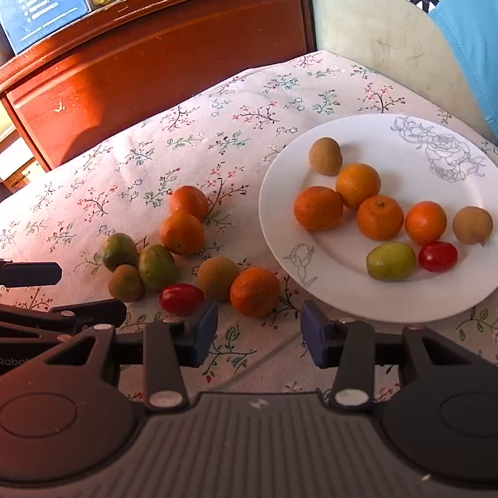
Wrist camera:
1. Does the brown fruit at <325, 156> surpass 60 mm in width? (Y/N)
N
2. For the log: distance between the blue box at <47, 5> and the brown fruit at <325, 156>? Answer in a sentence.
My estimate is 447 mm.
